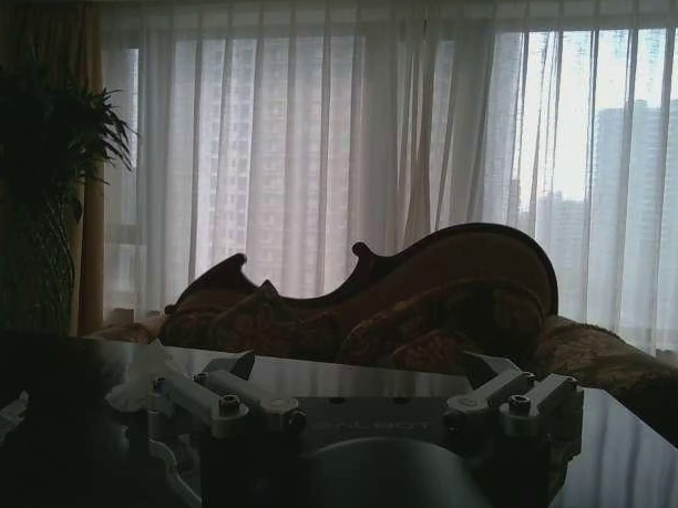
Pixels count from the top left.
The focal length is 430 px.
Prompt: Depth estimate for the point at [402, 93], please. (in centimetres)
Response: 239.1 centimetres

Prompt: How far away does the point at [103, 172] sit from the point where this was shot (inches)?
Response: 103.2 inches

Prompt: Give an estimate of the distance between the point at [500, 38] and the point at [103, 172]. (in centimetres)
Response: 241.2 centimetres

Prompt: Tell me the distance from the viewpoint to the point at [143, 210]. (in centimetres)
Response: 265.3 centimetres

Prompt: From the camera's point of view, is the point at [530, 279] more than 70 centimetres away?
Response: yes

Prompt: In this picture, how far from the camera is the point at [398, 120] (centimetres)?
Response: 239.2 centimetres

